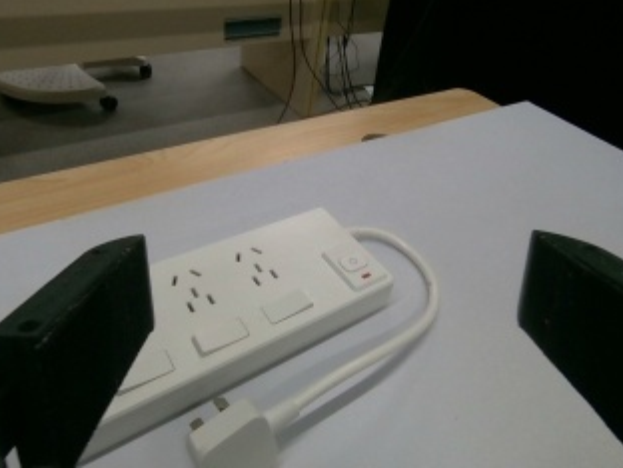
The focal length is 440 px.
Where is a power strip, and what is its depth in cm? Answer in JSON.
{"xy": [264, 293], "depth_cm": 26.6}
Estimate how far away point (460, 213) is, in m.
0.391
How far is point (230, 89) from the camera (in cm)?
201.7
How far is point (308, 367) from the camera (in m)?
0.259
